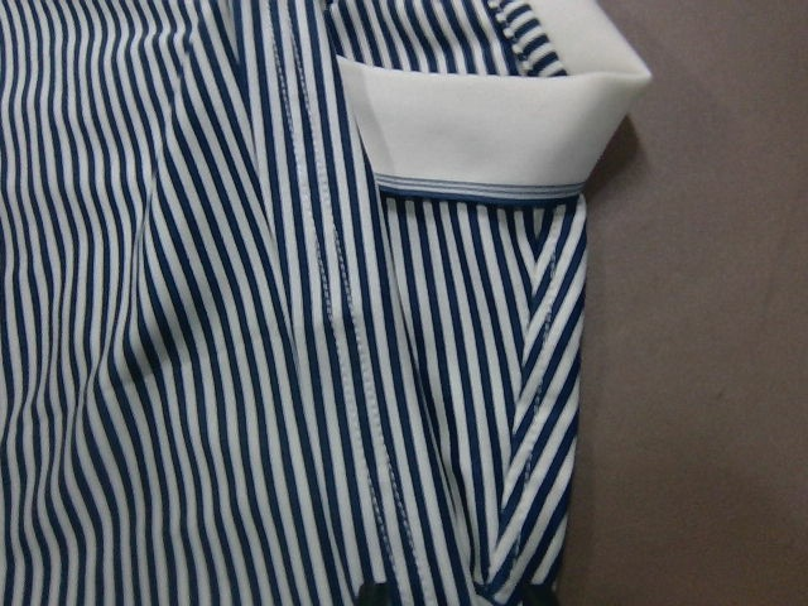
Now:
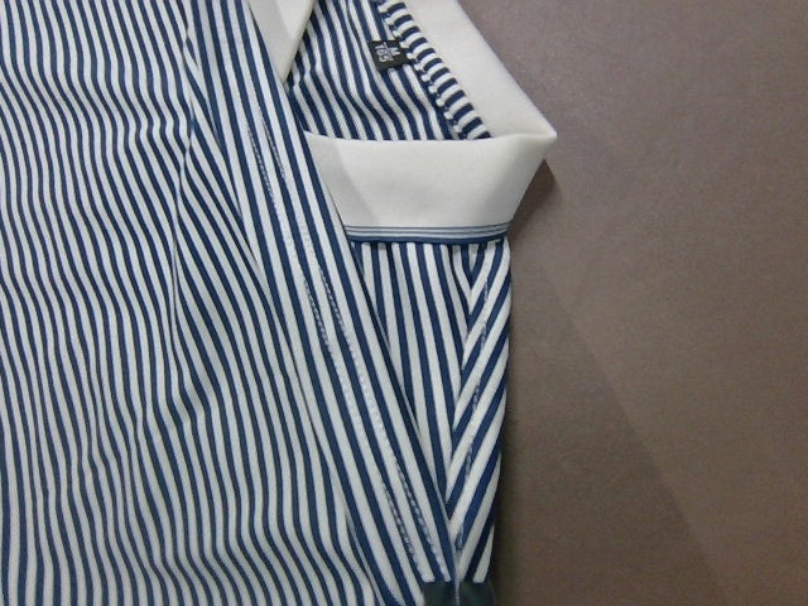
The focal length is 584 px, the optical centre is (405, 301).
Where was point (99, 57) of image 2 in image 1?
out of view
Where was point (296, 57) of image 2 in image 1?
out of view
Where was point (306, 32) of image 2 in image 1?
out of view
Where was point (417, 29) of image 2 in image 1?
out of view
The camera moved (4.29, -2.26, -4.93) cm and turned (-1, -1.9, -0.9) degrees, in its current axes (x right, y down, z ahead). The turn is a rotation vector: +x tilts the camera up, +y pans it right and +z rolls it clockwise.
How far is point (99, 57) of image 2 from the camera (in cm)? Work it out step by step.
Match in image 1: out of view, so can't triangulate
Depth ≈ 29.4 cm
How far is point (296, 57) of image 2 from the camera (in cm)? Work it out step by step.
Match in image 1: out of view, so can't triangulate
Depth ≈ 25.4 cm
